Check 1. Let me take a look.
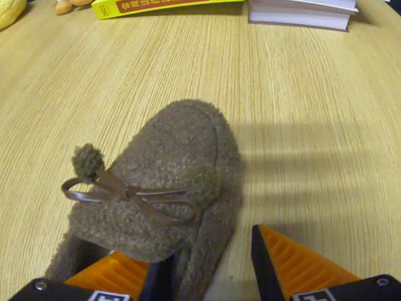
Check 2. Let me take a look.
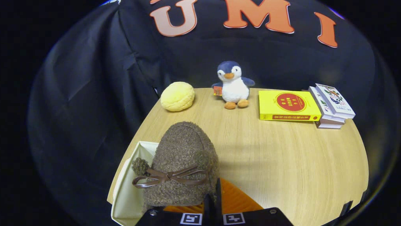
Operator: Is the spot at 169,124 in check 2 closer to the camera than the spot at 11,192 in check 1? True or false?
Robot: False.
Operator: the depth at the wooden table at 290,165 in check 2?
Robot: Approx. 30 cm.
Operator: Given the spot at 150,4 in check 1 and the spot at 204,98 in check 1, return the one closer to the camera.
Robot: The spot at 204,98 in check 1.
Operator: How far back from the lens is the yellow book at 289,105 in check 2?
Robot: Approx. 43 cm.
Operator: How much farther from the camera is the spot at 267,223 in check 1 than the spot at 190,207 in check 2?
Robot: 10 cm.
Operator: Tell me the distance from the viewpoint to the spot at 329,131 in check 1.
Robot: Approx. 22 cm.
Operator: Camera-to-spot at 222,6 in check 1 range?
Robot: Approx. 36 cm.
